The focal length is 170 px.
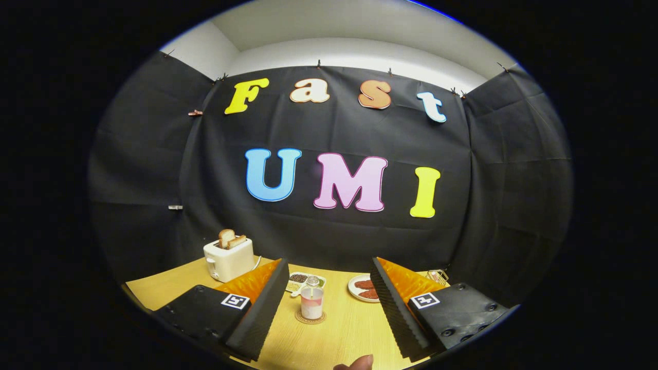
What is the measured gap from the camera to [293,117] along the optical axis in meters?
0.810

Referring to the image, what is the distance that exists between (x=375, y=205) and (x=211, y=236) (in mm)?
1018

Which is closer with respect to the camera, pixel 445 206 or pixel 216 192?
pixel 445 206

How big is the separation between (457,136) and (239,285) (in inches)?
44.47

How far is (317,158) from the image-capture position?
795mm

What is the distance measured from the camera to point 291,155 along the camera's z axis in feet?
2.635

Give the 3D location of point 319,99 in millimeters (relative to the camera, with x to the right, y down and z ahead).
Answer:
(-78, -587, 808)

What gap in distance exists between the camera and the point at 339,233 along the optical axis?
78.4 cm

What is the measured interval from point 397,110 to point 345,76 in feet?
1.342

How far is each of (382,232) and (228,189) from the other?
871mm

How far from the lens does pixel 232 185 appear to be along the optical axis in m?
0.826

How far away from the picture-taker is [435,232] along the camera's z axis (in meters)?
0.750

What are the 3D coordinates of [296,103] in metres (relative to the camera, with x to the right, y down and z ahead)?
(-0.209, -0.569, 0.812)

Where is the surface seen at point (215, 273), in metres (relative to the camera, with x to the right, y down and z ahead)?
(-0.435, 0.344, 0.432)

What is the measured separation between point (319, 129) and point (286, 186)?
0.369m

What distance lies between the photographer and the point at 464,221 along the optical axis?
73.8 cm

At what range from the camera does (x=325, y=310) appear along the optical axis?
1.251 feet

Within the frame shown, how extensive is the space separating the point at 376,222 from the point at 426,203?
285 millimetres

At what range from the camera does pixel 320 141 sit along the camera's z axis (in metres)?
0.797

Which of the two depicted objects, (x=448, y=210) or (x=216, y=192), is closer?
(x=448, y=210)
